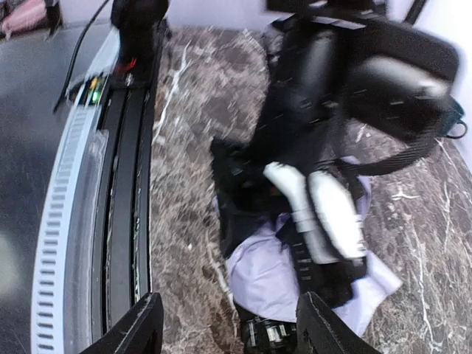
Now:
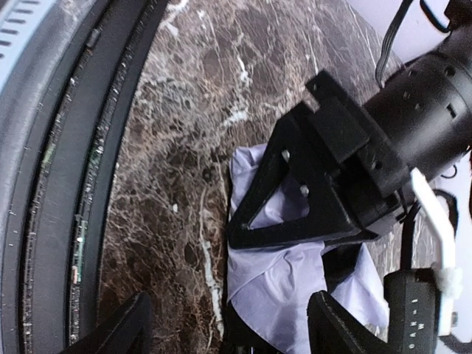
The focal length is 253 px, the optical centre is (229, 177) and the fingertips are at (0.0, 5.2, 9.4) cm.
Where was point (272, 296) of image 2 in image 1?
[241, 276]
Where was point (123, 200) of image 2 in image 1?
[157, 249]
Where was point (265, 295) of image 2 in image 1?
[238, 277]
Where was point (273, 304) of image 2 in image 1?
[242, 282]
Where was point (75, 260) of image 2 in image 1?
[136, 291]
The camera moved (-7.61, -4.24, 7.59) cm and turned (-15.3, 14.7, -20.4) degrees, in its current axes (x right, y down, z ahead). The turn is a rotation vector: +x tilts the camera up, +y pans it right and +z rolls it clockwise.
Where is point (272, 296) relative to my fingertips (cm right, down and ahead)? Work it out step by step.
Same point in image 1: (241, 276)
Lens distortion: significant, but it mostly cancels in the depth
Without the rotation = (241, 276) rotated by (15.3, -14.7, 20.4) degrees = (155, 194)
Disparity in x = 155 - 272 = -117 px
Pixels from centre = 155 - 229 = -74 px
Depth = (focal length × move right - pixels from centre × move ahead) / disparity = (253 × (-7.61) - (-74) × 7.59) / (-117) = (-1925.33 - (-561.66)) / (-117) = -1363.67 / (-117) = 11.7 cm
Right of the camera ≈ 2.2 cm
Down from the camera ≈ 6.0 cm
From the fingertips = (right, down, depth) - fingertips = (2.2, 6.0, 11.7) - (0.0, 5.2, 9.4) = (2.2, 0.8, 2.3) cm
Would closing now pinch that exact spot? no
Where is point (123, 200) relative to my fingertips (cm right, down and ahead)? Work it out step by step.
Same point in image 1: (157, 249)
Lens distortion: small
Without the rotation = (157, 249) rotated by (15.3, -14.7, 20.4) degrees = (72, 141)
Disparity in y = 141 - 200 = -59 px
Pixels from centre = 141 - 177 = -36 px
Depth = (focal length × move down - pixels from centre × move ahead) / disparity = (253 × (-4.24) - (-36) × 7.59) / (-59) = (-1072.72 - (-273.24)) / (-59) = -799.48 / (-59) = 13.6 cm
Right of the camera ≈ -6.0 cm
Down from the camera ≈ 1.3 cm
From the fingertips = (right, down, depth) - fingertips = (-6.0, 1.3, 13.6) - (0.0, 5.2, 9.4) = (-6.0, -3.9, 4.2) cm
Would closing now pinch that exact spot? no
